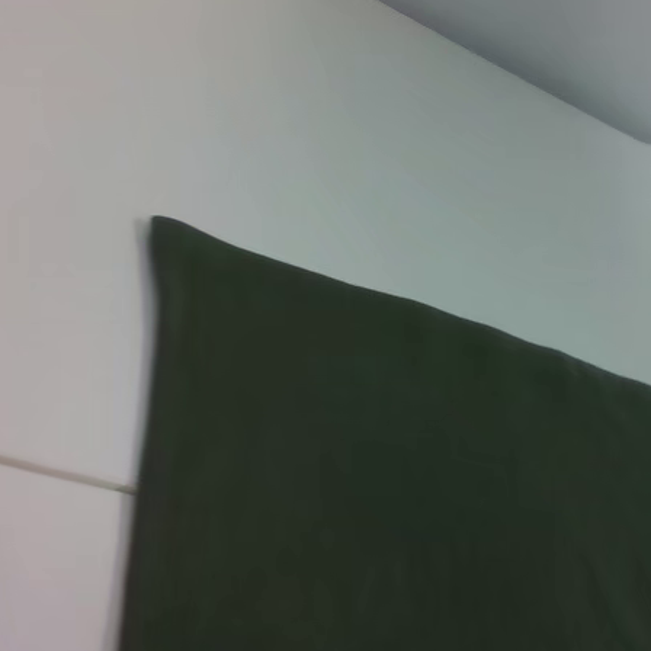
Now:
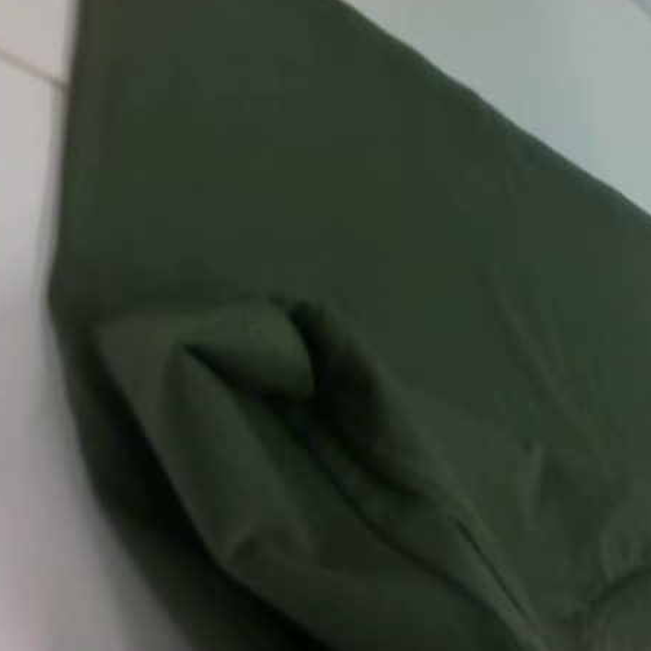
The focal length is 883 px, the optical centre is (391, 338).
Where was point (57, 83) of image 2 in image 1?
[126, 490]
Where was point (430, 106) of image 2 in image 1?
[512, 382]
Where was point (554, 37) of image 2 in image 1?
[646, 255]
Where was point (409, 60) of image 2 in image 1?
[485, 338]
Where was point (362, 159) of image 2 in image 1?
[440, 468]
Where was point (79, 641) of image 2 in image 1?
out of view
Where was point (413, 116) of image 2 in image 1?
[493, 400]
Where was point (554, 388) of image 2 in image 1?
out of view
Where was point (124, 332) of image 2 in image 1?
out of view
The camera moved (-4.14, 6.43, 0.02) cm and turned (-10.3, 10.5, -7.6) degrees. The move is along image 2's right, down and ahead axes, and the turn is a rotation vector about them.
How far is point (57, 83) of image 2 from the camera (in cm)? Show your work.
Match in image 1: (126, 490)
Lens distortion: small
Without the rotation = (126, 490) rotated by (10.3, -10.5, 7.6) degrees = (-67, 285)
Disparity in y = 285 − 83 = 202 px
Pixels from centre = 285 − 338 = -53 px
Depth = (focal length × move down − pixels from centre × move ahead) ÷ disparity = (883 × 6.43 − (-53) × 0.02) ÷ 202 = (5677.69 − (-1.06)) ÷ 202 = 5678.75 ÷ 202 = 28.1 cm
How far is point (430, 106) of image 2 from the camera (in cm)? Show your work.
Match in image 1: (512, 382)
Lens distortion: small
Without the rotation = (512, 382) rotated by (10.3, -10.5, 7.6) degrees = (353, 228)
Disparity in y = 228 − 106 = 122 px
Pixels from centre = 228 − 338 = -110 px
Depth = (focal length × move down − pixels from centre × move ahead) ÷ disparity = (883 × 6.43 − (-110) × 0.02) ÷ 122 = (5677.69 − (-2.2)) ÷ 122 = 5679.89 ÷ 122 = 46.6 cm
